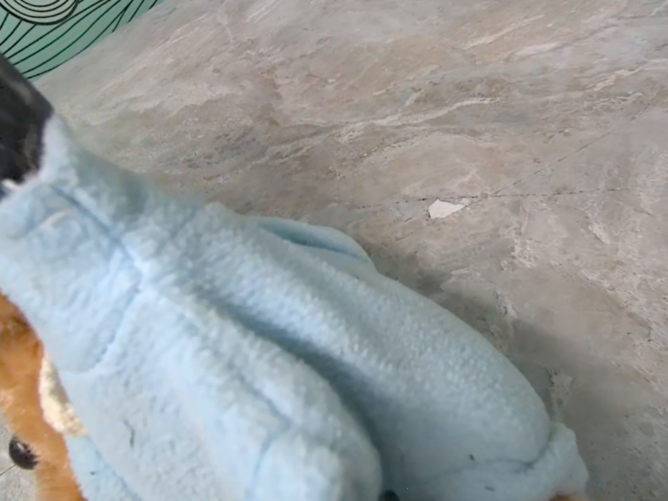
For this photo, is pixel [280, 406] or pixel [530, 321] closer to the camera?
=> pixel [280, 406]
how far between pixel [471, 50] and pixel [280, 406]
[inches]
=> 15.3 inches
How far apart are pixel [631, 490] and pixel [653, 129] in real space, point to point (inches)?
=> 8.3 inches
